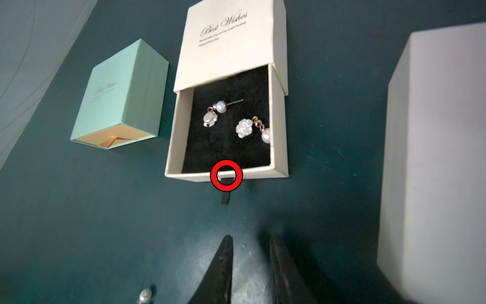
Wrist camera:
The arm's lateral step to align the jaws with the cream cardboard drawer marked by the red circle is 1.2 cm to the left.
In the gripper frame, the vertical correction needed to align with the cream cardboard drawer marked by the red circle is 2.9 cm up.
